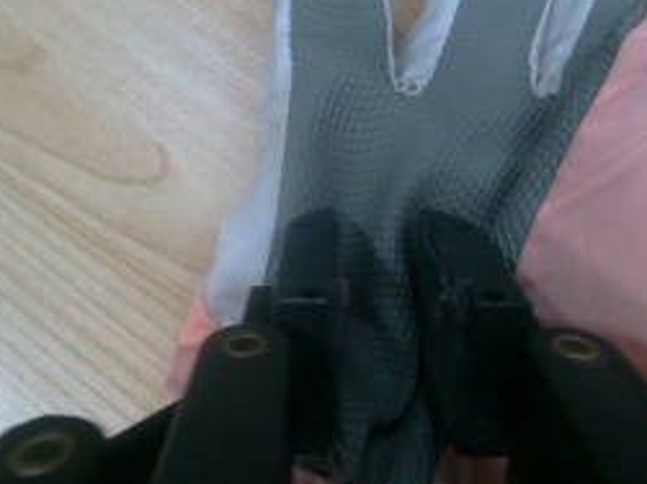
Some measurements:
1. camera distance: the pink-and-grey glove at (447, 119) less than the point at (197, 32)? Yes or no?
yes
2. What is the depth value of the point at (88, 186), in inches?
The depth is 4.8 in.
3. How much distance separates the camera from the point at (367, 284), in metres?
0.096 m from the camera.
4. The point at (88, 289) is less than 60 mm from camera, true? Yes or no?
no
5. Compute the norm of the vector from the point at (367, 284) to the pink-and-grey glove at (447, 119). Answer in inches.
About 1.4 in, straight-line.
